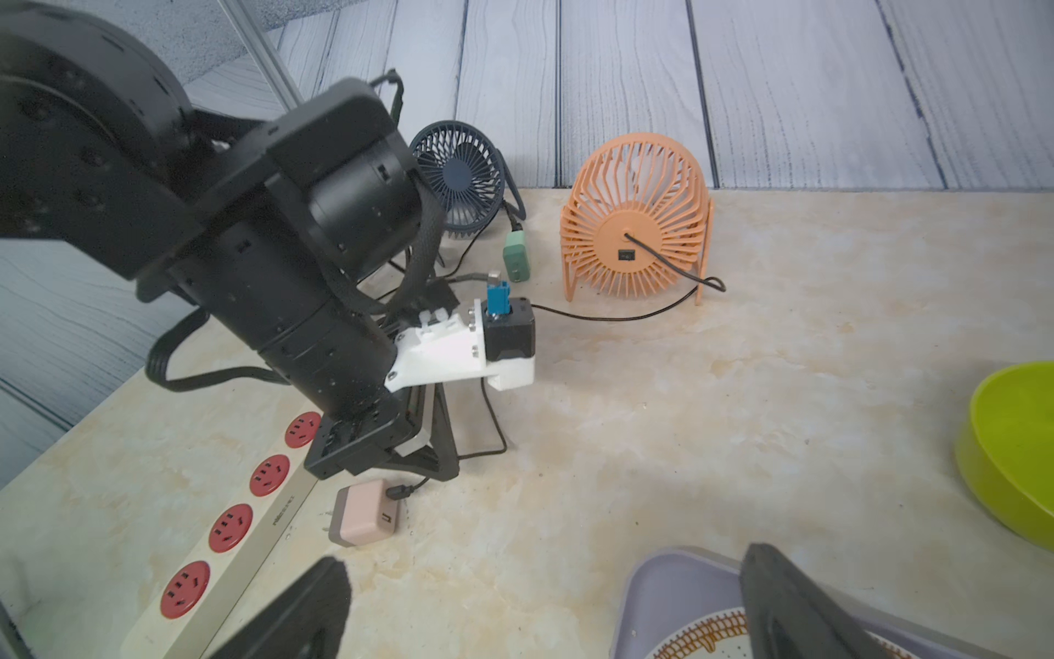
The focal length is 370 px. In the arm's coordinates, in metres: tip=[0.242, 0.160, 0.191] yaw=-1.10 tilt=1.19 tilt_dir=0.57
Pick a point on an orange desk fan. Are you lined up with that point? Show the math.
Orange desk fan: at (633, 228)
Going straight down, the gripper lands at: (601, 643)
Offset right in the image ≈ 0.068 m
Offset up in the image ≈ 0.261 m
Image right, in the arm's axes = (cos(yaw), sin(yaw)) = (cos(-1.10), sin(-1.10)) = (0.454, -0.891)
Image up, in the arm's axes = (-sin(yaw), cos(yaw)) = (0.891, 0.454)
Move = offset right × image right + offset up × image up = 0.068 × (0.454, -0.891) + 0.261 × (0.891, 0.454) = (0.263, 0.058) m
New position = tip + move = (0.242, 0.160) + (0.263, 0.058) = (0.505, 0.218) m
Length of the move = √(0.263² + 0.058²) = 0.269 m
Lined up (within 0.02 m)? 0.269 ≥ 0.02, so no
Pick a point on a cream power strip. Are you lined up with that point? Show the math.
Cream power strip: at (228, 525)
Going straight down, the gripper lands at: (601, 643)
Offset right in the image ≈ -0.295 m
Offset up in the image ≈ 0.073 m
Image right, in the arm's axes = (cos(yaw), sin(yaw)) = (cos(-1.10), sin(-1.10)) = (0.454, -0.891)
Image up, in the arm's axes = (-sin(yaw), cos(yaw)) = (0.891, 0.454)
Move = offset right × image right + offset up × image up = -0.295 × (0.454, -0.891) + 0.073 × (0.891, 0.454) = (-0.069, 0.296) m
New position = tip + move = (0.242, 0.160) + (-0.069, 0.296) = (0.173, 0.456) m
Length of the move = √((-0.069)² + 0.296²) = 0.304 m
Lined up (within 0.02 m)? 0.304 ≥ 0.02, so no
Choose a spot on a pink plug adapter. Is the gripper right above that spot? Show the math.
Pink plug adapter: at (363, 514)
Going straight down, the gripper lands at: (601, 643)
Offset right in the image ≈ -0.178 m
Offset up in the image ≈ 0.077 m
Image right, in the arm's axes = (cos(yaw), sin(yaw)) = (cos(-1.10), sin(-1.10)) = (0.454, -0.891)
Image up, in the arm's axes = (-sin(yaw), cos(yaw)) = (0.891, 0.454)
Move = offset right × image right + offset up × image up = -0.178 × (0.454, -0.891) + 0.077 × (0.891, 0.454) = (-0.012, 0.194) m
New position = tip + move = (0.242, 0.160) + (-0.012, 0.194) = (0.230, 0.354) m
Length of the move = √((-0.012)² + 0.194²) = 0.194 m
Lined up (within 0.02 m)? 0.194 ≥ 0.02, so no
